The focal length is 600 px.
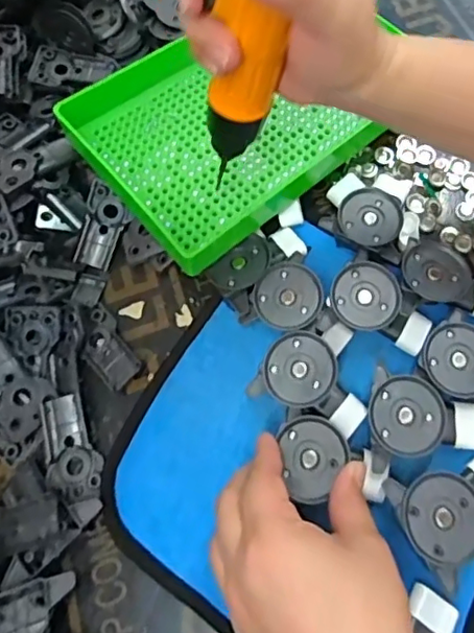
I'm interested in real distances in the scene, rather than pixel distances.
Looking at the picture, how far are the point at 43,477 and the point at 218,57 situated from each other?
0.872 feet

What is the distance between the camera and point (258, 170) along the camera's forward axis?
40.5 cm

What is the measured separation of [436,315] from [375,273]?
49mm

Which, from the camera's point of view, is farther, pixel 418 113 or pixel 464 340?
pixel 464 340

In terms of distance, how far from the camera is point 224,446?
38.3cm

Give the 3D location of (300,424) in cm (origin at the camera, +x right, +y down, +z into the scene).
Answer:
(3.8, 5.8, 35.9)

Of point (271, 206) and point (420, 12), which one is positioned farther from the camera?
point (420, 12)

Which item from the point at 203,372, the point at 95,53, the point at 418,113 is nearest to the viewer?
the point at 418,113

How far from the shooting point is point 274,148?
0.412 meters

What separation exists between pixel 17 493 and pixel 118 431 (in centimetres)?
6.2

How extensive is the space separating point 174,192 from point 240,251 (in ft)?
0.196

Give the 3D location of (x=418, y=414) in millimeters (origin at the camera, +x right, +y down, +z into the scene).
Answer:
(104, 53, 350)

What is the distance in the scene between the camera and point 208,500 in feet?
1.235

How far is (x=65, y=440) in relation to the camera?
391 mm

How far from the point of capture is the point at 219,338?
399 mm

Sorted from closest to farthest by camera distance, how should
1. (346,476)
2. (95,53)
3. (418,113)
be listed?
1. (418,113)
2. (346,476)
3. (95,53)

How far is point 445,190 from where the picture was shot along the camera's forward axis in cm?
41.4

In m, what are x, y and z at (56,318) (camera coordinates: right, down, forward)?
(-0.111, -0.003, 0.400)

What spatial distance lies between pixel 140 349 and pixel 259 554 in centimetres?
16.6

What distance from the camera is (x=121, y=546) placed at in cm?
37.4

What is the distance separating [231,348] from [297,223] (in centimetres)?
9.4

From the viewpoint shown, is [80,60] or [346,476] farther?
[80,60]

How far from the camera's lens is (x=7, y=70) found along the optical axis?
0.427 meters
